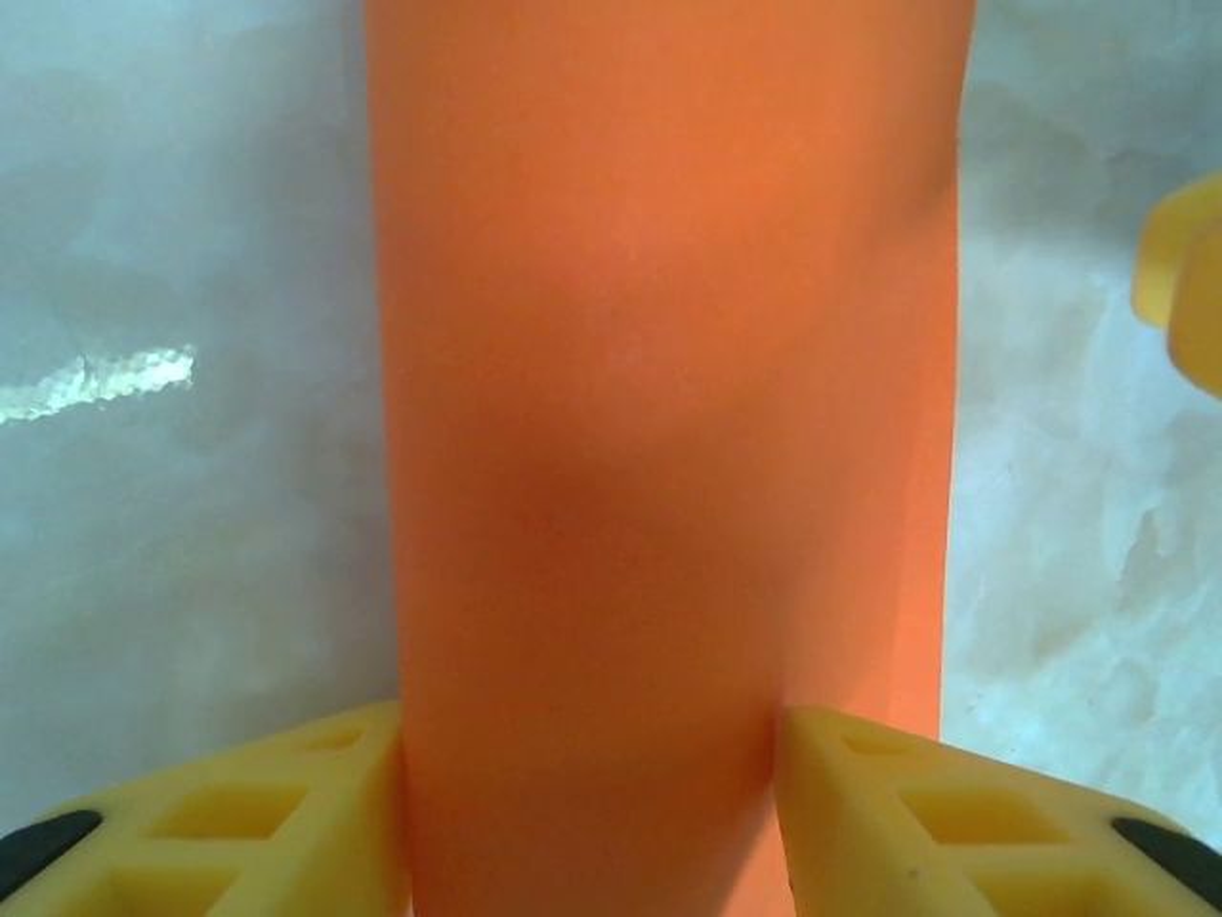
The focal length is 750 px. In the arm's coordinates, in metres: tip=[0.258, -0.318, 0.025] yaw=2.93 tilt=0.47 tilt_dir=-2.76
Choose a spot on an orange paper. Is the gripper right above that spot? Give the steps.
Orange paper: at (669, 214)
Going straight down, the gripper lands at: (605, 739)
Error right in the image ~ 0.006 m
Error up in the image ~ 0.063 m
Image right, in the arm's axes = (cos(yaw), sin(yaw)) = (cos(2.93), sin(2.93)) = (-0.978, 0.210)
Image up, in the arm's axes = (-sin(yaw), cos(yaw)) = (-0.210, -0.978)
Move = error right * image right + error up * image up = 0.006 * (-0.978, 0.210) + 0.063 * (-0.210, -0.978) = (-0.019, -0.060) m
New position = tip + move = (0.258, -0.318) + (-0.019, -0.060) = (0.239, -0.378) m
Distance to move = sqrt((-0.019)**2 + (-0.060)**2) = 0.063 m
Lined up (within 0.02 m)? 0.063 >= 0.02, so no
